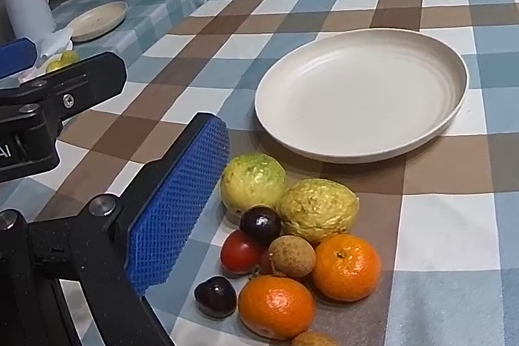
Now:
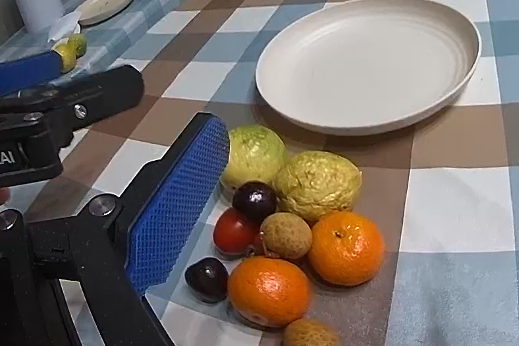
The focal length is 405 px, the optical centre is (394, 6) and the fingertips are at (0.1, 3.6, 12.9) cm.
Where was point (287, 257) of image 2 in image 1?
[293, 275]
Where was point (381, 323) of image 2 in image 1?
[378, 335]
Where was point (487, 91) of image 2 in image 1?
[474, 122]
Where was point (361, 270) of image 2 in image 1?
[361, 287]
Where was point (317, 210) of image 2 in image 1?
[319, 233]
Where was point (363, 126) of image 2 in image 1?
[359, 155]
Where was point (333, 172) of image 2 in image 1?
[333, 198]
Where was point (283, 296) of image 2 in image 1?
[290, 311]
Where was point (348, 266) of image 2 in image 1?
[349, 283]
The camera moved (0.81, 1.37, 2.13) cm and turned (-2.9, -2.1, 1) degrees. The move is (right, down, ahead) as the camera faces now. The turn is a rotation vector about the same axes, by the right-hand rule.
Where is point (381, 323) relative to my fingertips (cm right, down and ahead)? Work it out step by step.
In image 1: (378, 335)
Lens distortion: too large to triangulate
Depth ≈ 16.9 cm
Right of the camera ≈ -0.7 cm
Down from the camera ≈ 17.1 cm
From the fingertips = (right, down, depth) - fingertips = (-0.7, 17.1, 16.9) - (0.1, 3.6, 12.9) = (-0.8, 13.5, 4.0) cm
If I closed now, would that point be between the fingertips? no
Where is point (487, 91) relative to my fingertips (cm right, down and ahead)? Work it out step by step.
In image 1: (474, 122)
Lens distortion: small
Without the rotation = (474, 122) rotated by (2.9, 2.1, -1) degrees = (490, 99)
Shift in y = 99 - 91 = 8 px, too small to triangulate
Depth ≈ 33.7 cm
Right of the camera ≈ 8.0 cm
Down from the camera ≈ 7.3 cm
From the fingertips = (right, down, depth) - fingertips = (8.0, 7.3, 33.7) - (0.1, 3.6, 12.9) = (7.9, 3.7, 20.8) cm
If I closed now, would that point be between the fingertips? no
